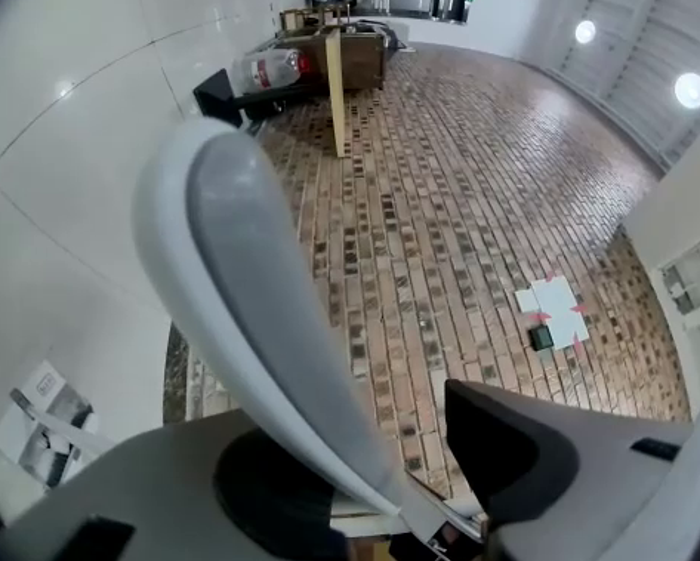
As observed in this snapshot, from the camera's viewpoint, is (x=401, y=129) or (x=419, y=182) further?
(x=401, y=129)

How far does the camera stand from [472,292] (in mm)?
727

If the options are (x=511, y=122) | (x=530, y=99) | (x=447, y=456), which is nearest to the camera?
(x=447, y=456)

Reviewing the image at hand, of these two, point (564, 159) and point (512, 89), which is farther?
point (512, 89)

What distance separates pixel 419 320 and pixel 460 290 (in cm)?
19.6

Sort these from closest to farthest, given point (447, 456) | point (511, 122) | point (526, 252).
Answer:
point (447, 456)
point (526, 252)
point (511, 122)

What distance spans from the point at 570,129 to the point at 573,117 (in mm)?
637

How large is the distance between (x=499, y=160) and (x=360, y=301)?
3.983ft

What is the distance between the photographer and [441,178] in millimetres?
1012

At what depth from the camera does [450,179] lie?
100.4 centimetres

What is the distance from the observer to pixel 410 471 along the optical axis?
1.688 ft

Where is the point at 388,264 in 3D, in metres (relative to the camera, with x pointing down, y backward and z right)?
(-0.061, -0.820, 0.141)

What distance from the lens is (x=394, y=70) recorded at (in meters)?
1.97

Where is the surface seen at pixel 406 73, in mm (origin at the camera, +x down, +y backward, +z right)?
(-2328, -1895, 505)

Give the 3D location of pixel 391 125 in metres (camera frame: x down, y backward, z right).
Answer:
(-1.043, -1.295, 0.236)

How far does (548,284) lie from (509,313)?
251 millimetres

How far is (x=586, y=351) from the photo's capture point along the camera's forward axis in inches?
21.30

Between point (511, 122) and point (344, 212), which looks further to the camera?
point (511, 122)

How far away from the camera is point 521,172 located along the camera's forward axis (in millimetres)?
1004

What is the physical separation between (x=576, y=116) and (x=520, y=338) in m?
3.34

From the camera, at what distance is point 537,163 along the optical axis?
40.86 inches

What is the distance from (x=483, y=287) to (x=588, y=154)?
1.97 metres

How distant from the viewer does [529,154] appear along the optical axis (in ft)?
3.56
